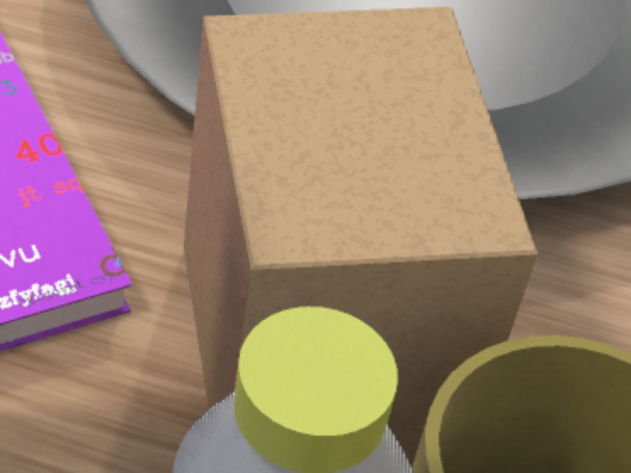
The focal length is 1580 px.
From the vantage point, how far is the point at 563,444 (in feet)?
1.326

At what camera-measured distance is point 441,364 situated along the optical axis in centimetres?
40.7

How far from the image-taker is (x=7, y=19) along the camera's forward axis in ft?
1.814

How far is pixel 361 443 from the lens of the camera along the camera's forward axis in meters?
0.296

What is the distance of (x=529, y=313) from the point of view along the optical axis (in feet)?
1.615

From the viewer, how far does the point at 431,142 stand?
39.8cm

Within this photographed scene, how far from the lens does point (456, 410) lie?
377 millimetres

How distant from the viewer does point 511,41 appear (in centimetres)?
56.9
